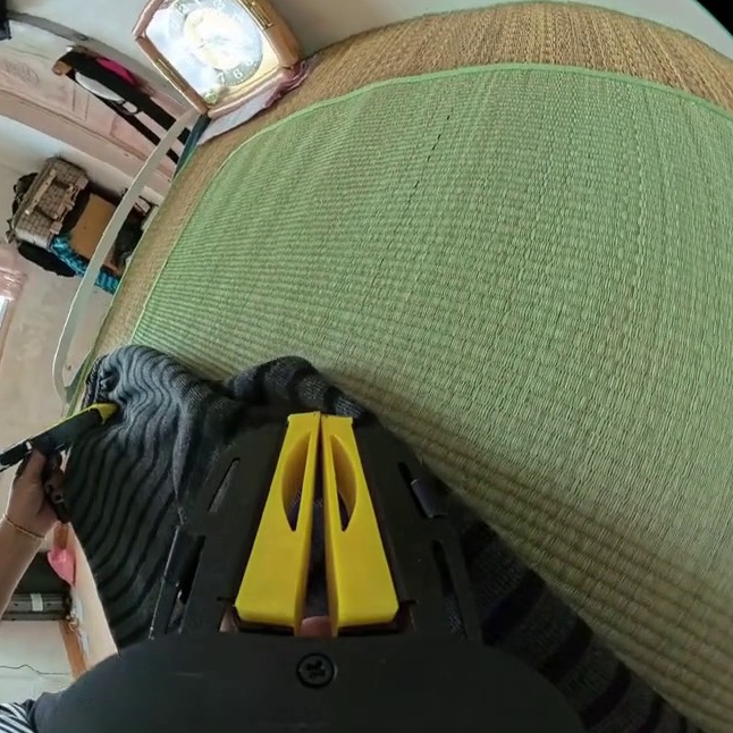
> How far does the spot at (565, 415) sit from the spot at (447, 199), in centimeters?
~16.5 cm
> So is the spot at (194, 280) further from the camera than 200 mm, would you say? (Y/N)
Y
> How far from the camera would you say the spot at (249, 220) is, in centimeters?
Close to 35.8 cm.
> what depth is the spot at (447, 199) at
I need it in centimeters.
21.7 cm, roughly.
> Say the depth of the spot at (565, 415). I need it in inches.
5.5 in.
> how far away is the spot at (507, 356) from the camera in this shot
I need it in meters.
It's about 0.163 m away.
